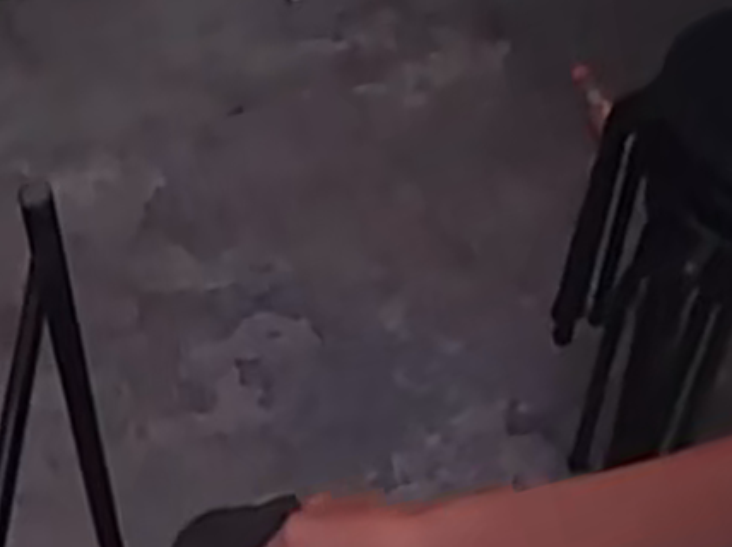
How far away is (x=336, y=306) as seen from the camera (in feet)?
6.651

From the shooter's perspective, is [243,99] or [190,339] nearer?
[190,339]

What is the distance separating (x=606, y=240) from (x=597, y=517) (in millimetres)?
1136

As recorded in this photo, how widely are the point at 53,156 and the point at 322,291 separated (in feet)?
1.829

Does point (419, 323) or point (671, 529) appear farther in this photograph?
point (419, 323)

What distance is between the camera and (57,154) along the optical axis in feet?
7.355

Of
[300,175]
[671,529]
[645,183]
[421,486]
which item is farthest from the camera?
[300,175]

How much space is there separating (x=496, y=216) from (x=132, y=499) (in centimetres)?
74.4

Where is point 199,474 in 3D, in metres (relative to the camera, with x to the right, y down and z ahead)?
(-0.230, 0.275, 1.857)

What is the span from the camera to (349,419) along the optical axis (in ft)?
6.285

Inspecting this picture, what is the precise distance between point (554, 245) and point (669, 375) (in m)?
0.518

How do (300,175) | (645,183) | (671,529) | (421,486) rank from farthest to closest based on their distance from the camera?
(300,175), (421,486), (645,183), (671,529)

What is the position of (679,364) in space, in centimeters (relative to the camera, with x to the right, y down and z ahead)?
(36.4, 10.4, 164.5)

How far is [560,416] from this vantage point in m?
1.918

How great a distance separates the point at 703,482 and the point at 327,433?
1300mm

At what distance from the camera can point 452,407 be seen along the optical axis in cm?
194.9

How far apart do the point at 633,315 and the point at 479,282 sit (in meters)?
0.409

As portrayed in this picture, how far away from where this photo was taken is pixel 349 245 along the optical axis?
209.7cm

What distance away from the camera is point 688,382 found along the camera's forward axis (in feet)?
5.252

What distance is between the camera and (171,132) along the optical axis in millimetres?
2282

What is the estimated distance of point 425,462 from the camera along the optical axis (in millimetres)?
1885

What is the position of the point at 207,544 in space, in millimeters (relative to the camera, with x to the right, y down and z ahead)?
(-88, 149, 752)

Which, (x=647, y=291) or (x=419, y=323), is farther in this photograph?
(x=419, y=323)
